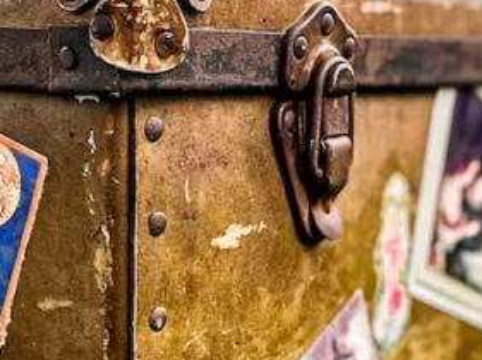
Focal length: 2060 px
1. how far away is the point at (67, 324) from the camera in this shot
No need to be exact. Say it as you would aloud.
six hundred forty-eight millimetres
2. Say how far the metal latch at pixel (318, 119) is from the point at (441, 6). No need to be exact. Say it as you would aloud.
one hundred ten millimetres
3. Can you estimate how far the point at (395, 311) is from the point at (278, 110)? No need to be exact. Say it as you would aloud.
one hundred twenty-three millimetres
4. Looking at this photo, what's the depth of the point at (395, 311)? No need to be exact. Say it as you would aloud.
seven hundred seventy-eight millimetres
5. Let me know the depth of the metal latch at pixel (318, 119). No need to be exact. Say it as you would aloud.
six hundred ninety-five millimetres
